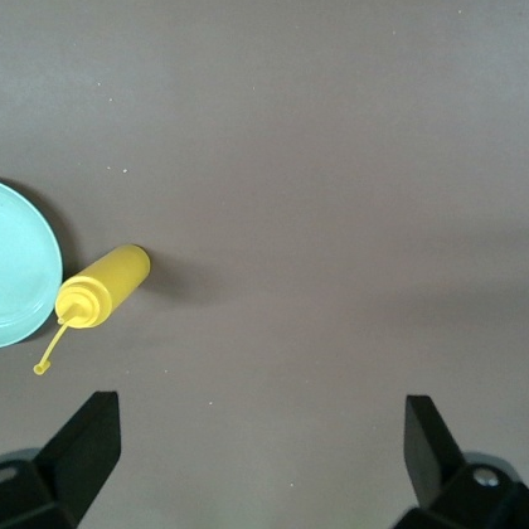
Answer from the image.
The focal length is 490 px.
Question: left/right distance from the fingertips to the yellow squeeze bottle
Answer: Left 6 inches.

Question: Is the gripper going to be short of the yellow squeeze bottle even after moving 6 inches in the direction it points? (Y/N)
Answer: Y.

